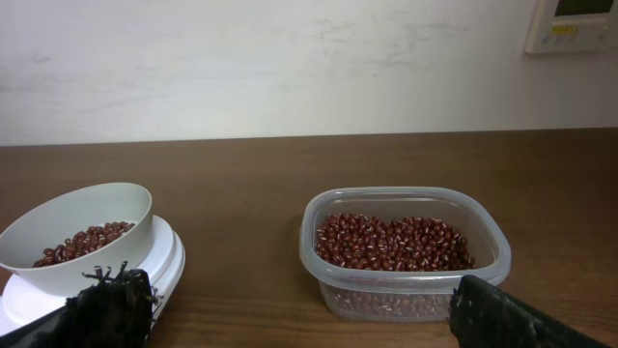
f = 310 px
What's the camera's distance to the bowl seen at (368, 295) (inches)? ~9.3 in
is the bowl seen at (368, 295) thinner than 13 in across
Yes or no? yes
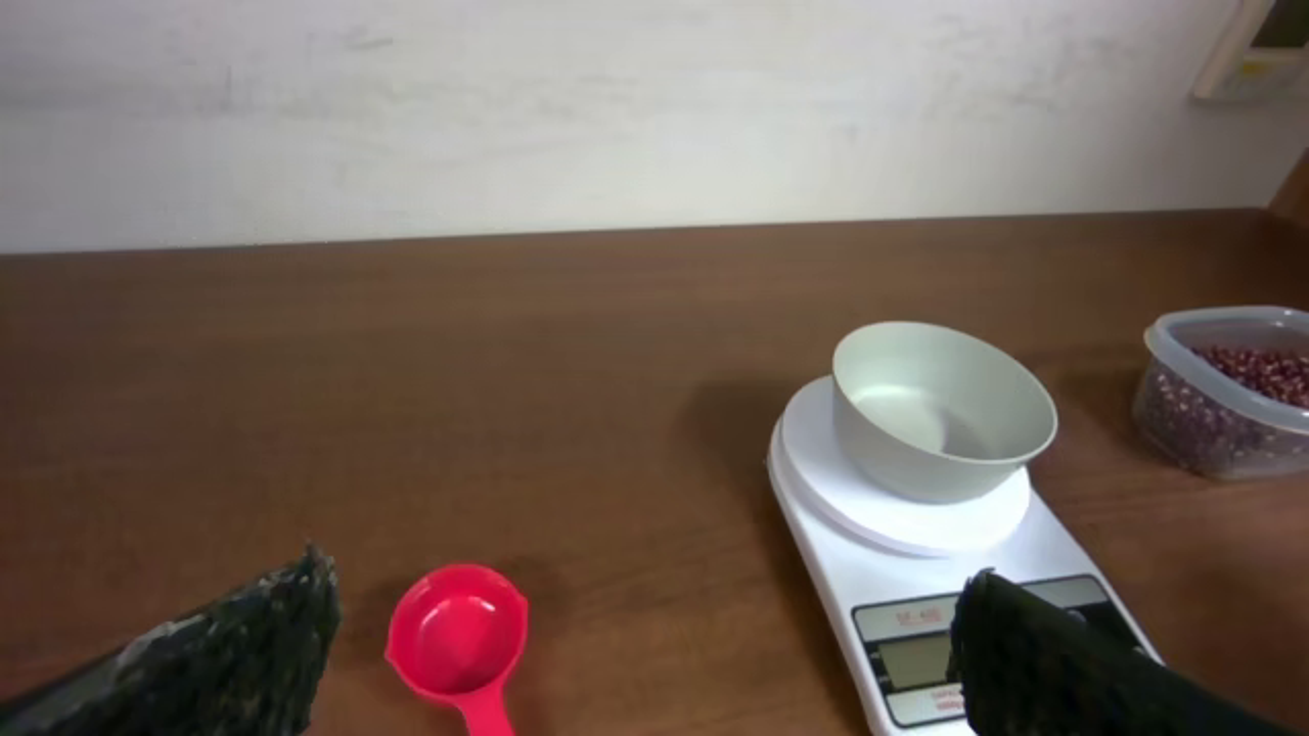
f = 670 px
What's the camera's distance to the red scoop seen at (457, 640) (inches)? ~12.0 in
